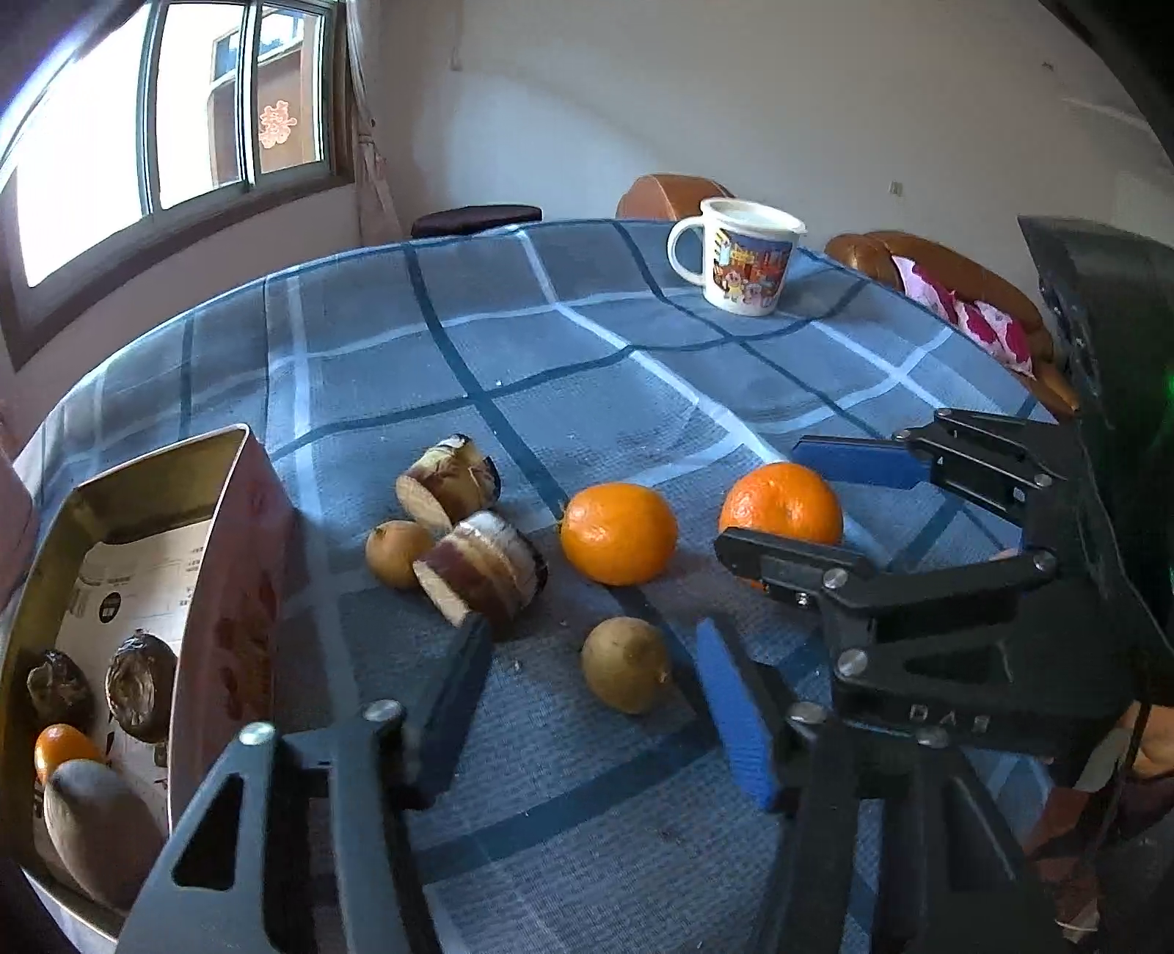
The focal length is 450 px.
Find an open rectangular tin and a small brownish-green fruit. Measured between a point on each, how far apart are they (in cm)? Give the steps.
Open rectangular tin: pixel (221, 514), depth: about 11.2 cm
Small brownish-green fruit: pixel (626, 665), depth: about 11.7 cm
Offset in the image plane: about 13.8 cm
Depth offset = 11.7 - 11.2 = 0.5 cm
Distance = sqrt(offset in the image plane^2 + depth offset^2) = sqrt(13.8^2 + 0.5^2) = 13.8 cm
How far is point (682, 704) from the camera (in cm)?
12.9
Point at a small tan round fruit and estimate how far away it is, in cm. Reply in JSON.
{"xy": [395, 552], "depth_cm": 14.1}
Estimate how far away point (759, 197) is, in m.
1.893
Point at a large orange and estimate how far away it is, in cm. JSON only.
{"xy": [781, 507], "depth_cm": 14.8}
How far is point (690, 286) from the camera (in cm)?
40.4
